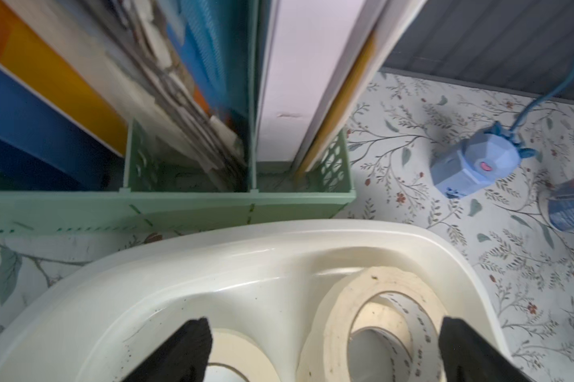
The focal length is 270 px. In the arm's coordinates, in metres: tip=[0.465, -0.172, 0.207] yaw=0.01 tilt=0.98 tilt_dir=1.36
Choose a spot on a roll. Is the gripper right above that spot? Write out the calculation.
Roll: pixel (376, 287)
Going straight down, the gripper lands at: (261, 331)
Gap right in the picture ~ 0.078 m
Gap up in the picture ~ 0.028 m
Picture right, in the arm's axes = (cos(yaw), sin(yaw)) = (cos(0.01), sin(0.01)) = (1.000, 0.010)
Picture up, in the arm's axes = (-sin(yaw), cos(yaw)) = (-0.010, 1.000)
Move = gap right * picture right + gap up * picture up = 0.078 * (1.000, 0.010) + 0.028 * (-0.010, 1.000) = (0.078, 0.029) m
New position = tip + move = (0.465, -0.172) + (0.078, 0.029) = (0.543, -0.143) m
Length of the move = sqrt(0.078**2 + 0.029**2) = 0.083 m
Lined up (within 0.02 m)? 0.083 >= 0.02, so no
